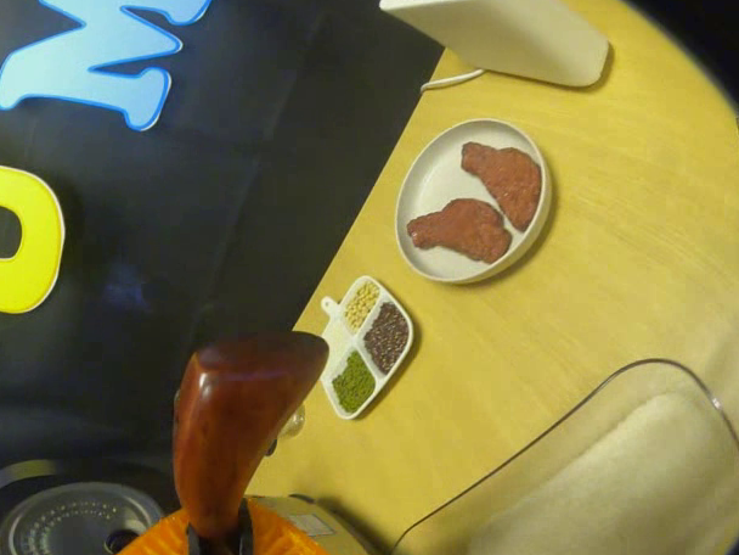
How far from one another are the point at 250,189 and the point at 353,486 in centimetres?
49.9

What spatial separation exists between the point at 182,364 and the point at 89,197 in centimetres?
38.9

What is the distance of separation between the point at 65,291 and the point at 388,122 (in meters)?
0.63

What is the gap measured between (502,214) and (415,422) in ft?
0.85

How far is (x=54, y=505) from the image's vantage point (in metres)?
0.19

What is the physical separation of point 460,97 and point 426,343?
0.40m

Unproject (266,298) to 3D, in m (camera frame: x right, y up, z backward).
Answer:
(-0.179, -0.042, -0.663)

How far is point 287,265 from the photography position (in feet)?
2.14

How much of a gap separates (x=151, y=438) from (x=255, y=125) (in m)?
0.72

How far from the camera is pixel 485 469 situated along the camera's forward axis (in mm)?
296

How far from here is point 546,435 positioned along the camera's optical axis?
27.0 centimetres

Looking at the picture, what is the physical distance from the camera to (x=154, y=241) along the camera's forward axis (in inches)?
21.54

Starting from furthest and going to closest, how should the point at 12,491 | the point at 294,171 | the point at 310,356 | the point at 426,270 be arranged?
the point at 294,171, the point at 426,270, the point at 12,491, the point at 310,356

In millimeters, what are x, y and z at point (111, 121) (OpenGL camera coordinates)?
(-345, 288, -446)

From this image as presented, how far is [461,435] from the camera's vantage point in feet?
1.11

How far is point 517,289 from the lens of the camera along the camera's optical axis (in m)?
0.36

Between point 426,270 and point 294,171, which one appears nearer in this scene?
point 426,270

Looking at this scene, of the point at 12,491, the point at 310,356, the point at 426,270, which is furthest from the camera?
the point at 426,270

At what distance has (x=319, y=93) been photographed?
547 millimetres

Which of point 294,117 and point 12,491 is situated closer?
point 12,491

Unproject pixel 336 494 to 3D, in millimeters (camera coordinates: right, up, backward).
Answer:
(-21, -305, -423)

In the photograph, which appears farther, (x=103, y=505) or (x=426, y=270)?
(x=426, y=270)

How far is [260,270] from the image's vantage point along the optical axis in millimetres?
639
